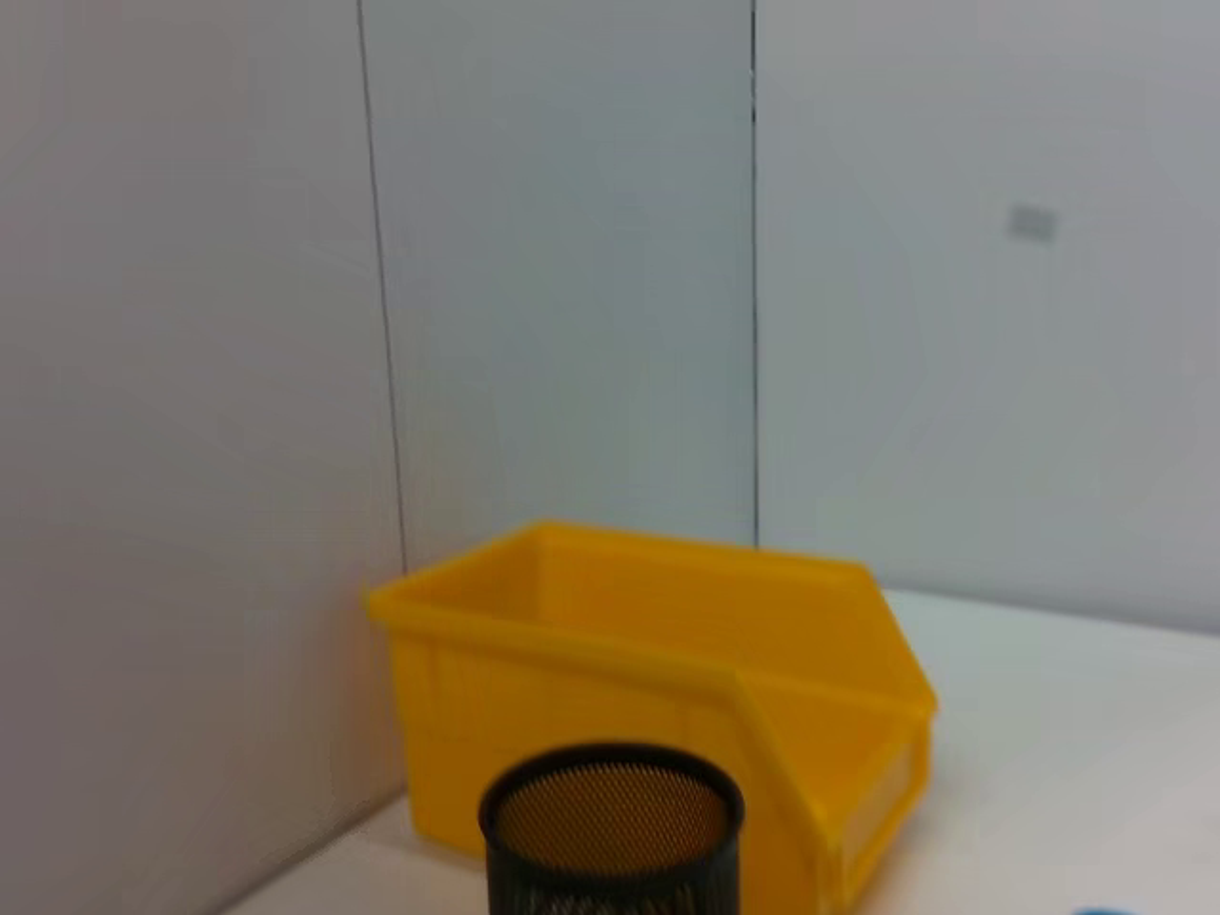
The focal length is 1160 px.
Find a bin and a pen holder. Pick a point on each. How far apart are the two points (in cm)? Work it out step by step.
Bin: at (649, 670), depth ≈ 43.6 cm
Pen holder: at (610, 833), depth ≈ 39.9 cm
Offset in the image plane ≈ 5.1 cm
Depth offset = 43.6 - 39.9 = 3.7 cm
Total distance = √(offset in the image plane² + depth offset²) = √(5.1² + 3.7²) = 6.3 cm
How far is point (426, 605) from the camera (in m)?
0.537
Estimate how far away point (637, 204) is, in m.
0.750
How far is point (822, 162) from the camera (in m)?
0.849
